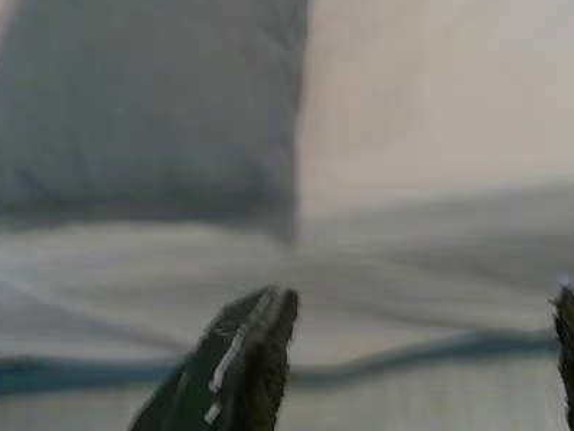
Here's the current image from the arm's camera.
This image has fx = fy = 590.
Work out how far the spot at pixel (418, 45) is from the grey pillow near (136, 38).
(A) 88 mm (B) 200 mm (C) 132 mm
B
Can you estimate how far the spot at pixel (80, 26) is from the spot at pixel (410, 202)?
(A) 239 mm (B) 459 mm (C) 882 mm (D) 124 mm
A
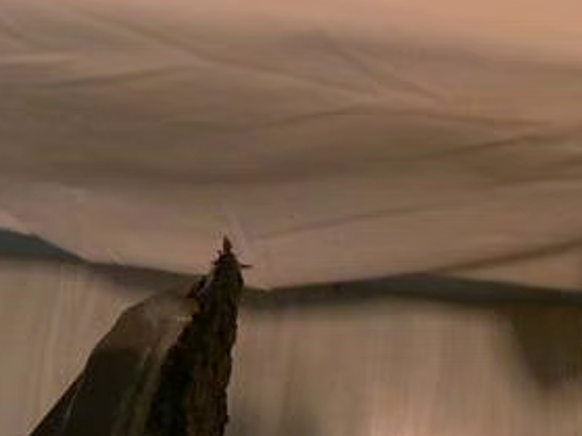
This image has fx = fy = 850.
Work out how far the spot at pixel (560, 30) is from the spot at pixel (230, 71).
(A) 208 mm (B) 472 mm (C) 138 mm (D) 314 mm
C
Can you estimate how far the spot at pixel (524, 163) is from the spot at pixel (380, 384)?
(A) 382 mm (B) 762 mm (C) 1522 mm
A
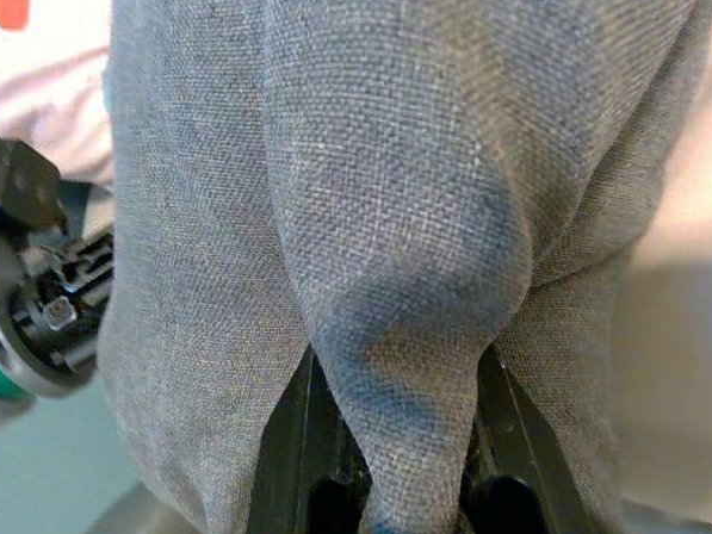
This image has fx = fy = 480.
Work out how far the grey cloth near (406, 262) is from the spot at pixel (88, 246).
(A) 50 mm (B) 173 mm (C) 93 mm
B
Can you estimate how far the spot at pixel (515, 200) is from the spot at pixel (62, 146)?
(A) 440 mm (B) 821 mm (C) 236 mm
A
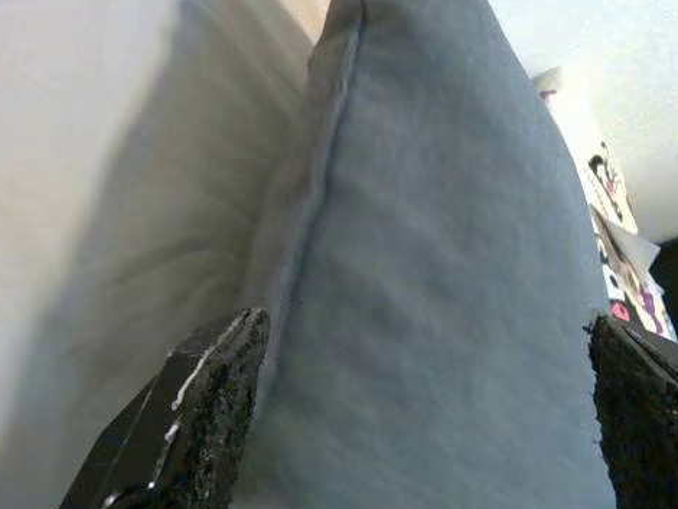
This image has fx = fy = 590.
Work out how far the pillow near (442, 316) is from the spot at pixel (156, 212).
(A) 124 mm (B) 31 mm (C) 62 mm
A
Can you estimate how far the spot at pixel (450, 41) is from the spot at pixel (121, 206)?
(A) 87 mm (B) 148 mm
B
